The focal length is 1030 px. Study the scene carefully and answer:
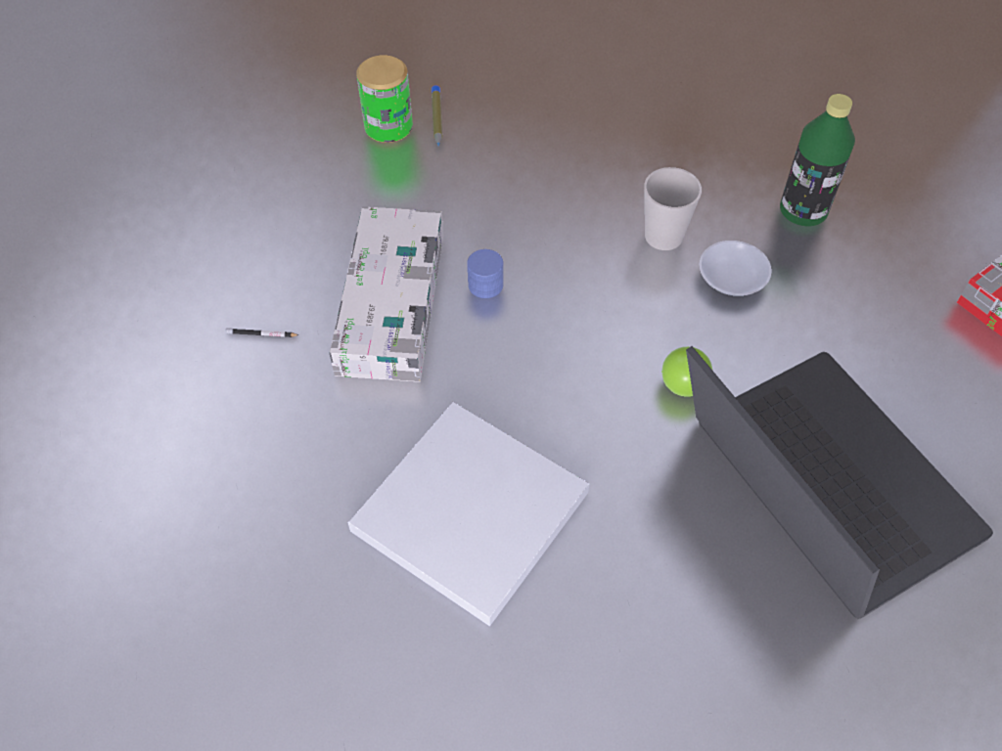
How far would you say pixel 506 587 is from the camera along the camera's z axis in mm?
1134

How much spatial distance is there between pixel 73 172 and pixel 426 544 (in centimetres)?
82.7

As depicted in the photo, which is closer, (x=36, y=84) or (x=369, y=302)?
(x=369, y=302)

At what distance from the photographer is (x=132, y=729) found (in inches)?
42.29

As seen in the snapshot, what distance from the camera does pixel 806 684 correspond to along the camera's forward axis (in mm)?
1097

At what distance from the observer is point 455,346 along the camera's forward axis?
135.0 cm

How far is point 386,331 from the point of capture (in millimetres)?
1300

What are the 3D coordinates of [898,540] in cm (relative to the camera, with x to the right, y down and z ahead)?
(45.5, 18.8, 117.7)

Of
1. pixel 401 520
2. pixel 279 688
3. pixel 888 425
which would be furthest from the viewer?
pixel 888 425

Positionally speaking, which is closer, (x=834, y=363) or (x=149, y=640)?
(x=149, y=640)

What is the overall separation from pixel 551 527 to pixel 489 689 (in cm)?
19.2

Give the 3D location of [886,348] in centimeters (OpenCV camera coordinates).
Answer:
(50.3, -3.5, 134.4)

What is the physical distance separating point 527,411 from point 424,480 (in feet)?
0.554

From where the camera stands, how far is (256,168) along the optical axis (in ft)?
5.040

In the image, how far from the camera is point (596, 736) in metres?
1.068

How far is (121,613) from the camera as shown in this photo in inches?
45.11

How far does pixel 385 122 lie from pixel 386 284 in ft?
1.037
